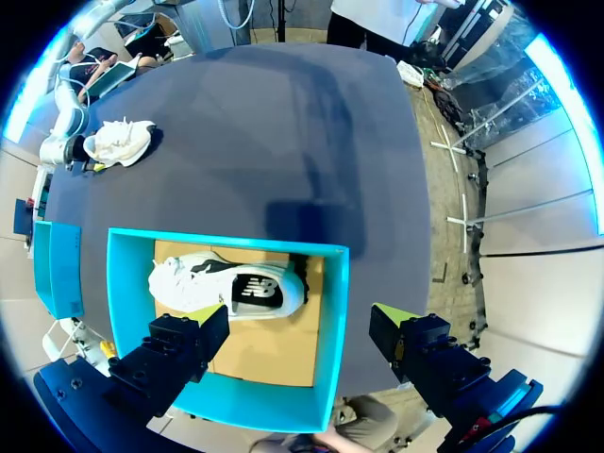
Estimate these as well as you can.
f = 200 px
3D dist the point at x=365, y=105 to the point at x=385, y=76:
7 inches.
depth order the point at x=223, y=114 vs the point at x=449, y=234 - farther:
The point at x=449, y=234.
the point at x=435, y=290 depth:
45 inches.
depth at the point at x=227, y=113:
15 inches.
